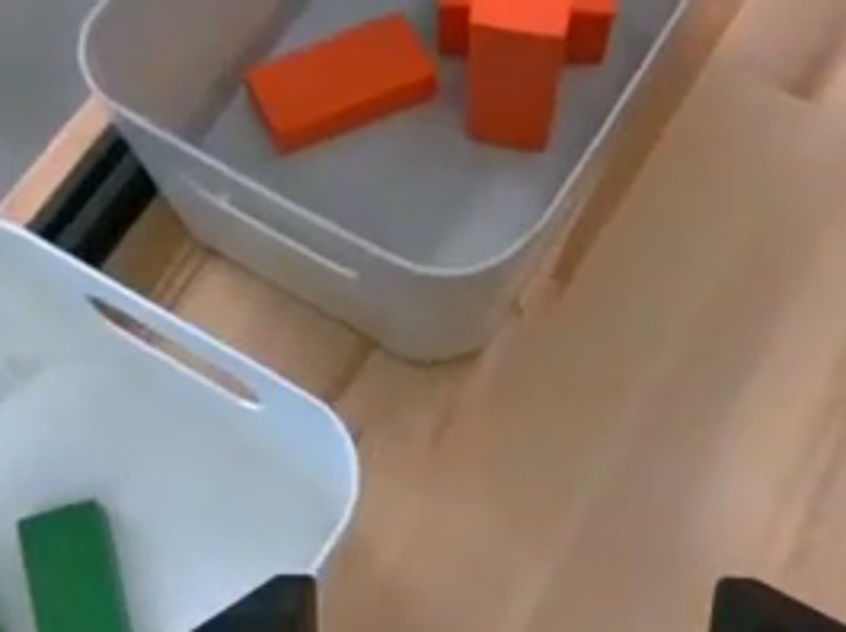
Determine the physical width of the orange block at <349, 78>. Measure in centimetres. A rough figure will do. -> ~3 centimetres.
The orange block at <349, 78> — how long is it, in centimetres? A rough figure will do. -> ~6 centimetres.
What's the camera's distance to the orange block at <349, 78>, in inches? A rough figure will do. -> ~14 inches.
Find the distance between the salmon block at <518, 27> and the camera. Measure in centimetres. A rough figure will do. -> ~31 centimetres.
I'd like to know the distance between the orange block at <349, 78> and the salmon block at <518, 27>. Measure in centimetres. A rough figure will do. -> ~7 centimetres.
